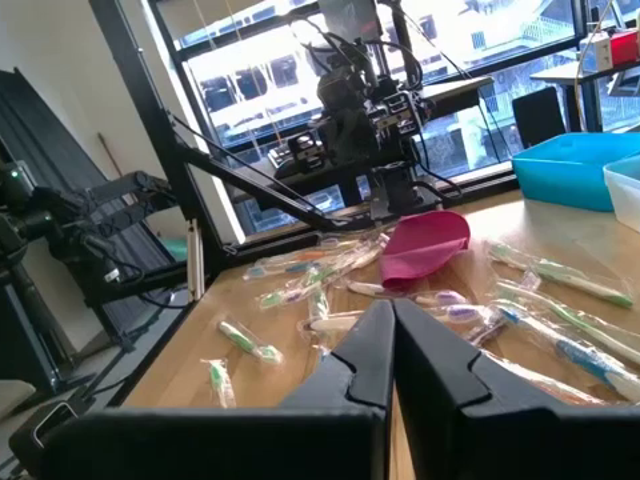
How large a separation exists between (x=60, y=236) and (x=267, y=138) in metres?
3.01

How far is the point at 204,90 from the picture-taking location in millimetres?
3693

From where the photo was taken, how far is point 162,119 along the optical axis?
729 mm

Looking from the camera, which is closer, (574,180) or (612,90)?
(574,180)

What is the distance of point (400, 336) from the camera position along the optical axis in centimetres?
8.5

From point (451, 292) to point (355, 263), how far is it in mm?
198

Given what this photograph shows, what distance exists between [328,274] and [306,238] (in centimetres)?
17.7

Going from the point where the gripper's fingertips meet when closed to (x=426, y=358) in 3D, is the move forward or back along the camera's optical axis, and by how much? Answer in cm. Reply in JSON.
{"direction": "back", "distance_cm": 3.5}

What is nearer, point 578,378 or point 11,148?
point 578,378

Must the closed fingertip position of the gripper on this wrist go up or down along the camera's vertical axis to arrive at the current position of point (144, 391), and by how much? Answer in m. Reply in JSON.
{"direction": "down", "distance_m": 0.147}

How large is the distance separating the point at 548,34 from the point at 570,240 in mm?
3473

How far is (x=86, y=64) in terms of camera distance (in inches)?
130.89

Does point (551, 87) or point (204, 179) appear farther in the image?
point (551, 87)

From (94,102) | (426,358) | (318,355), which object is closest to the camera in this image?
(426,358)

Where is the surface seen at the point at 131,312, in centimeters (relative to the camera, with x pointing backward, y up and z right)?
(-298.7, -48.1, -123.9)

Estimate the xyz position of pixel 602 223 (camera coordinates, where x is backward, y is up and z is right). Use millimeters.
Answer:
(-503, 21, 347)

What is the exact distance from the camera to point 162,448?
1.42 inches

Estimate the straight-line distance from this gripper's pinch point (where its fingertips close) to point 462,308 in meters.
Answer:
0.32

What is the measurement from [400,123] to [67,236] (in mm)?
630

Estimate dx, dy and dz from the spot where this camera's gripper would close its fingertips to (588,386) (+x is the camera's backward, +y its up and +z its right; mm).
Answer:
(-182, -85, 170)

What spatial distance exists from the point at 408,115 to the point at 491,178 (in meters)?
0.27

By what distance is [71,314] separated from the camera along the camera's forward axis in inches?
118.65

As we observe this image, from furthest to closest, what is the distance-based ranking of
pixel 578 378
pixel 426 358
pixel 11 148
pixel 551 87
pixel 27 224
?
pixel 551 87, pixel 11 148, pixel 27 224, pixel 578 378, pixel 426 358

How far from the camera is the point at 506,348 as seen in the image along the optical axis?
0.35 m

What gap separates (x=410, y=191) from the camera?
0.74 meters

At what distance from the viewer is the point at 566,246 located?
483mm

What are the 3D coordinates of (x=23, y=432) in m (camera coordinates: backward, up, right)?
(-0.407, -0.171, -0.261)
